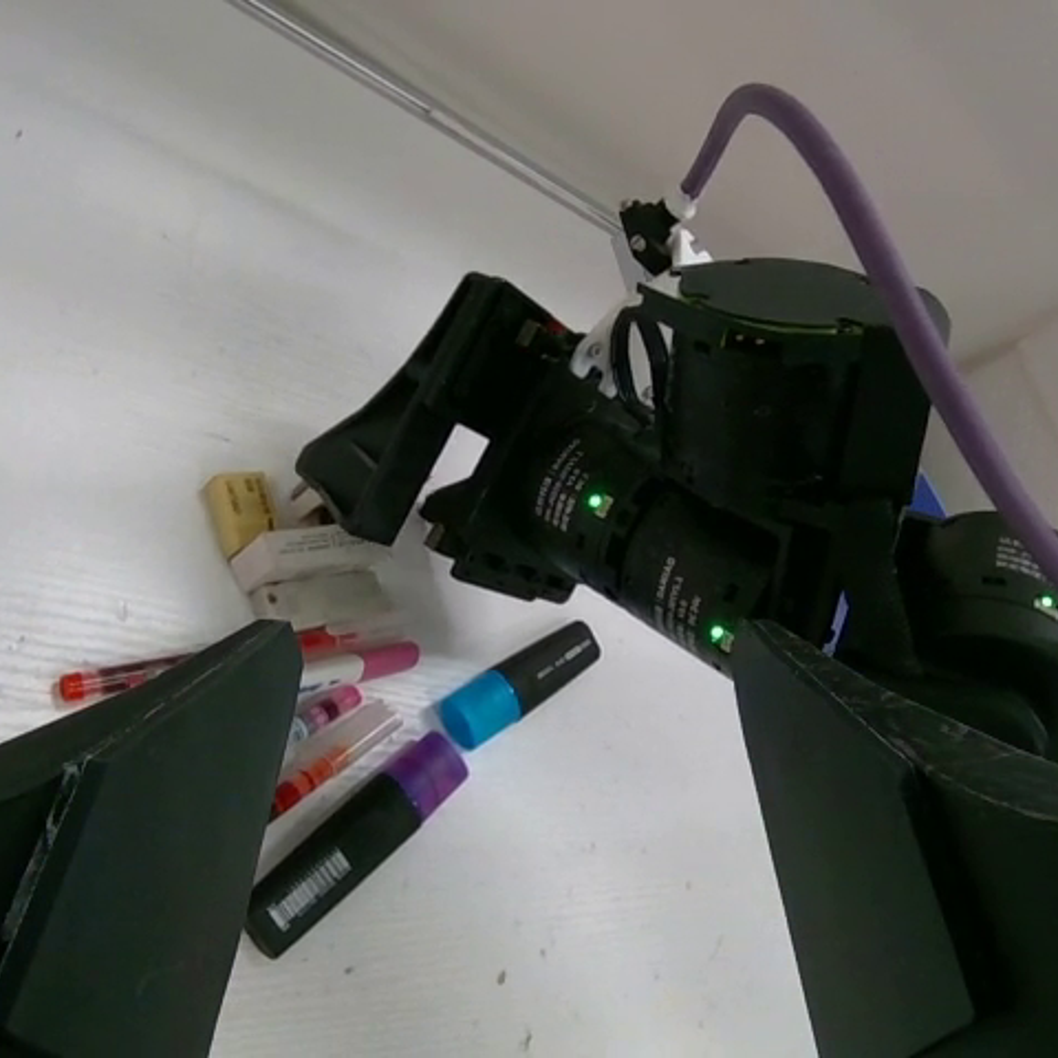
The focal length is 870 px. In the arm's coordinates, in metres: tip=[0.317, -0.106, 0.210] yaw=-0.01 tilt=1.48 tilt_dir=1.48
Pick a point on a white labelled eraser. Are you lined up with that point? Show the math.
White labelled eraser: at (278, 556)
Spot straight below the gripper: (132, 841)
Error right in the picture ≈ 0.020 m
Error up in the picture ≈ 0.102 m
Picture right, in the arm's axes = (cos(yaw), sin(yaw)) = (cos(-0.01), sin(-0.01)) = (1.000, -0.010)
Picture up, in the arm's axes = (-sin(yaw), cos(yaw)) = (0.010, 1.000)
Move = error right × picture right + error up × picture up = 0.020 × (1.000, -0.010) + 0.102 × (0.010, 1.000) = (0.021, 0.102) m
Target = tip + move = (0.317, -0.106) + (0.021, 0.102) = (0.338, -0.004) m
Length of the move = √(0.021² + 0.102²) = 0.104 m
Lined up (within 0.02 m)? 0.104 ≥ 0.02, so no
